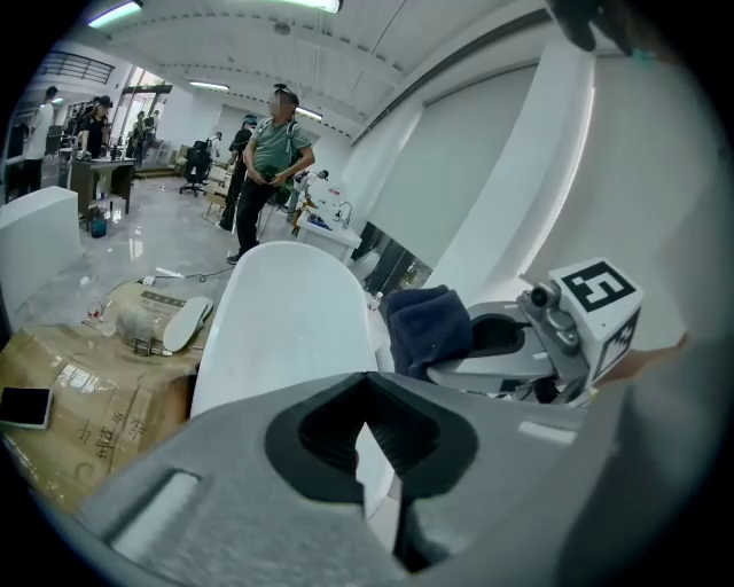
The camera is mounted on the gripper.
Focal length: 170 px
Give the depth of point column 231, row 382 relative to the camera. Use centimetres. A rough figure will do. Digits only.
53
Which one is more distant from the lens: point column 270, row 291 or point column 421, row 170?
point column 421, row 170
distance camera point column 429, row 284
Use centimetres. A rough figure will do. Digits only.
63
How much greater is the camera distance to point column 387, row 283 than to point column 353, row 378 in centimetres? A rough figure will do. Digits only.
131
